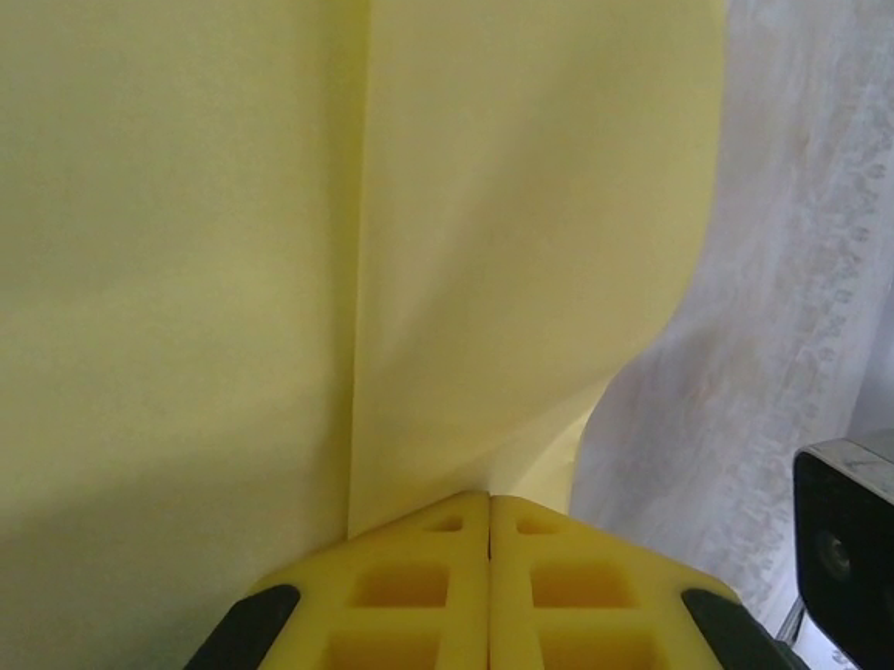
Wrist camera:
Q1. wrist view, fingers at the yellow paper at (545, 62), up or down?
A1. up

